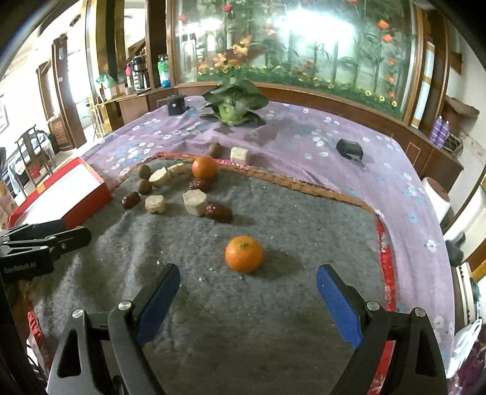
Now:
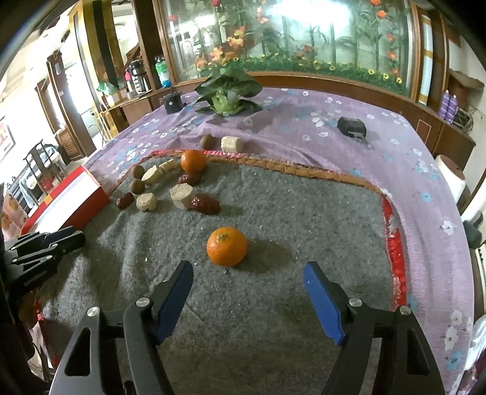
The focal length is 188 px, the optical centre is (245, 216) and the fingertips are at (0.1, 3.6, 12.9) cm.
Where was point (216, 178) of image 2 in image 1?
[226, 188]
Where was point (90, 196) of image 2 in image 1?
[93, 191]
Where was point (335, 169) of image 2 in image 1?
[335, 189]
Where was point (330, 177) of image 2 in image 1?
[332, 196]
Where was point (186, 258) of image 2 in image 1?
[200, 263]
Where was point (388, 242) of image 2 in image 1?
[381, 256]
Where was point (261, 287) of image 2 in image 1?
[274, 292]
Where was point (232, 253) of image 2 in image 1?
[252, 260]
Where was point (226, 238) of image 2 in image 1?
[247, 246]
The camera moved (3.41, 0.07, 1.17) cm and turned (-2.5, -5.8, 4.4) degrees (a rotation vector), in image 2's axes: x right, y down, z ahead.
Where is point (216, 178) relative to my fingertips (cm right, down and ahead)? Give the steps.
Same point in image 1: (226, 188)
Lens distortion: small
With the camera's turn undone = (226, 188) rotated by (2.5, 5.8, -4.4) degrees = (243, 181)
Parallax in x = 243 - 216 = 27 px
Pixels from centre = 243 - 245 = -2 px
Depth = (focal length * move right - pixels from centre * move ahead) / parallax = (188 * 3.41 - (-2) * 1.17) / 27 = (641.08 - (-2.34)) / 27 = 643.42 / 27 = 23.8 cm
Right of the camera = (x - centre x) * depth / focal length = (216 - 245) * 23.8 / 188 = -3.7 cm
Down from the camera = (y - centre y) * depth / focal length = (178 - 216) * 23.8 / 188 = -4.8 cm
From the fingertips = (right, down, depth) - fingertips = (-3.7, -4.8, 23.8) - (0.1, 3.6, 12.9) = (-3.8, -8.4, 10.9) cm
Would closing now pinch that exact spot? no
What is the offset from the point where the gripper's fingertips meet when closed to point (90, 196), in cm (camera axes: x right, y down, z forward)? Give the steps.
Same point in image 1: (93, 191)
Lens distortion: too large to triangulate
Depth ~ 20.9 cm
Right of the camera ~ -23.1 cm
Down from the camera ~ -2.9 cm
From the fingertips = (right, down, depth) - fingertips = (-23.1, -2.9, 20.9) - (0.1, 3.6, 12.9) = (-23.2, -6.5, 8.0) cm
Would closing now pinch that exact spot? no
